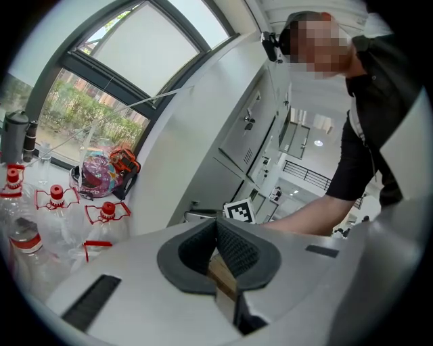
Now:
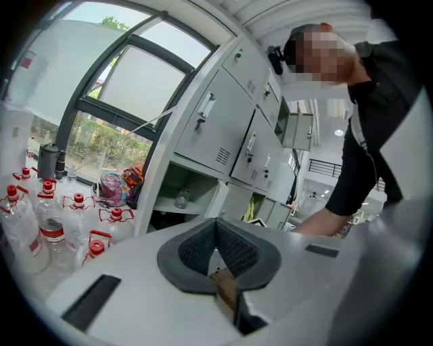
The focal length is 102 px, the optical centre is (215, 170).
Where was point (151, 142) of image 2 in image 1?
[147, 120]
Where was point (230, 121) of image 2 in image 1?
[260, 123]
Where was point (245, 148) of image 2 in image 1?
[262, 150]
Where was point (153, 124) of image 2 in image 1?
[154, 100]
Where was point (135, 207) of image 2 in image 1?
[123, 197]
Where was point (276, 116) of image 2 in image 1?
[283, 122]
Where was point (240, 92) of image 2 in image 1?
[271, 97]
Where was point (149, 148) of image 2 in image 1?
[143, 127]
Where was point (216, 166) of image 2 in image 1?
[241, 165]
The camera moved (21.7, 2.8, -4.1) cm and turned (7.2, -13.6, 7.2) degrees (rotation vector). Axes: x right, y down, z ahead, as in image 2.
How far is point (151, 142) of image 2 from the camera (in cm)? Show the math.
Match in image 1: (147, 120)
Lens distortion: too large to triangulate
Depth ≈ 86.8 cm
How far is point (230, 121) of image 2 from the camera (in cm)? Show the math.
Match in image 1: (260, 123)
Lens distortion: too large to triangulate
Depth ≈ 44.2 cm
